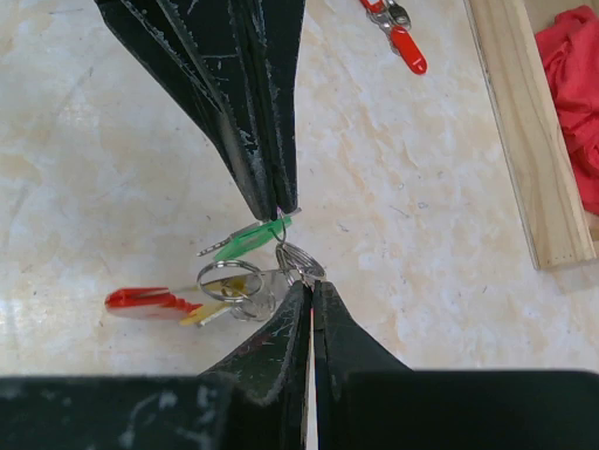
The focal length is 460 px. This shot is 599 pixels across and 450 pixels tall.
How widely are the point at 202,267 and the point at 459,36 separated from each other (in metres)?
0.345

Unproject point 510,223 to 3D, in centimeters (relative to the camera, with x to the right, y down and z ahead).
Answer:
(19.7, -0.2, 41.5)

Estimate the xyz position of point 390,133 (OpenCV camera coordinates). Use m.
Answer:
(0.076, -0.076, 0.379)

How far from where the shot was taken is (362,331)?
0.099 meters

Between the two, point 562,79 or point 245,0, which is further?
point 562,79

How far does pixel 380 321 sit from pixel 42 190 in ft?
0.762

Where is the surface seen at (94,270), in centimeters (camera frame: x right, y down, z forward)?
(-11.5, 2.5, 26.3)

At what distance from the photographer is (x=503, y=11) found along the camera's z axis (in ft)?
1.389

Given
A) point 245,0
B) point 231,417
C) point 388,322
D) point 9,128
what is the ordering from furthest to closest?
point 388,322 → point 9,128 → point 245,0 → point 231,417

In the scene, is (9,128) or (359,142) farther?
(359,142)

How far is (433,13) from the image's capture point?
43.8 cm

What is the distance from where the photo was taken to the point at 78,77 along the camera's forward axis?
28.5cm

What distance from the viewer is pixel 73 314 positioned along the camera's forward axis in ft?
0.833

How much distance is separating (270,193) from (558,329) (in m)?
0.388

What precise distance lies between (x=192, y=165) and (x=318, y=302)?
20.6 cm

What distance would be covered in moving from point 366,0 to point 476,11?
0.439ft

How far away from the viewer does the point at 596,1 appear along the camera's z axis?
0.545 metres

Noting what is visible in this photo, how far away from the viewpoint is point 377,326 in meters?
0.330

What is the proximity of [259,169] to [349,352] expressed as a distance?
2.25 inches

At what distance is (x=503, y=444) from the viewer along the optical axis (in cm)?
3.0

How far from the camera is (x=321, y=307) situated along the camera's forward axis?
115 mm

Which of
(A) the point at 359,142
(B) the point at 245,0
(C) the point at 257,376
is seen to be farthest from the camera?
(A) the point at 359,142

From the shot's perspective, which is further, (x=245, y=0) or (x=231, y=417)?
(x=245, y=0)
